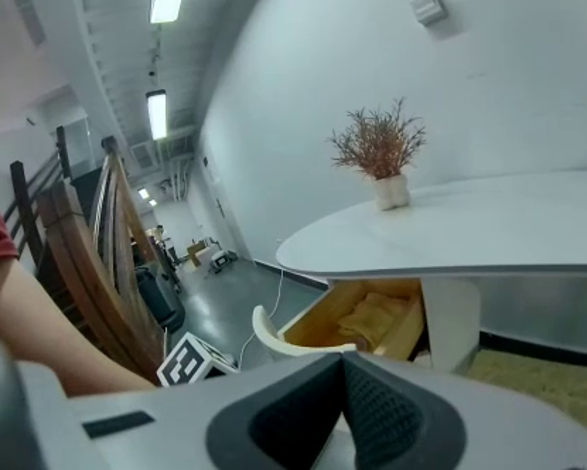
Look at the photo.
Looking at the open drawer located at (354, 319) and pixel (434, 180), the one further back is pixel (434, 180).
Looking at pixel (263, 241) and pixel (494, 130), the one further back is pixel (263, 241).
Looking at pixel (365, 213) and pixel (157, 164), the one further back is pixel (157, 164).
